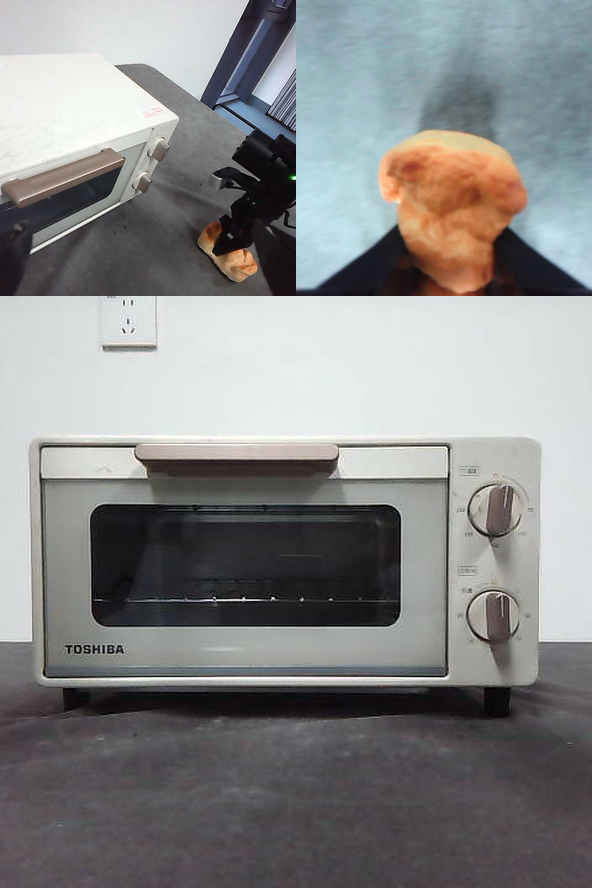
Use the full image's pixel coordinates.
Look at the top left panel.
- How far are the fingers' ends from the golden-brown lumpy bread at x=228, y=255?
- 42.0cm
